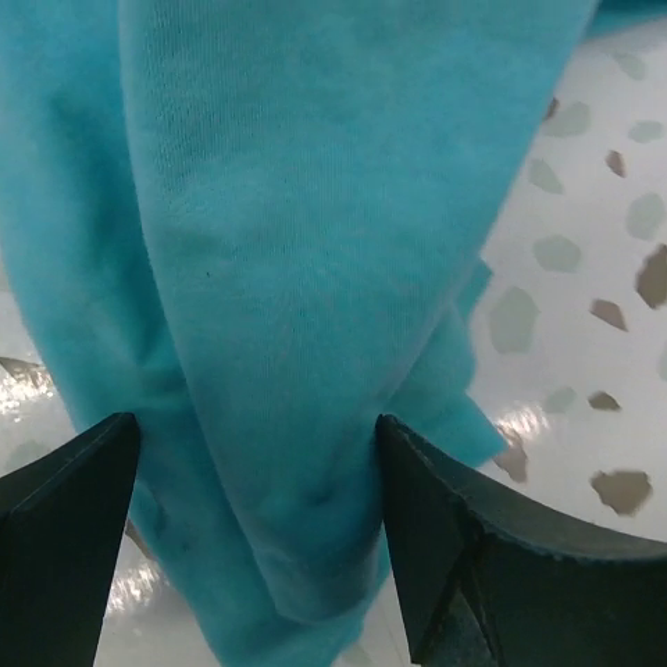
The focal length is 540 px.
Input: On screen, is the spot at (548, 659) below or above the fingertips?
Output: Below
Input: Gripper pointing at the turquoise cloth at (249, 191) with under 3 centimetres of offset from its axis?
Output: No
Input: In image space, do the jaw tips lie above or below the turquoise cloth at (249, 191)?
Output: Below
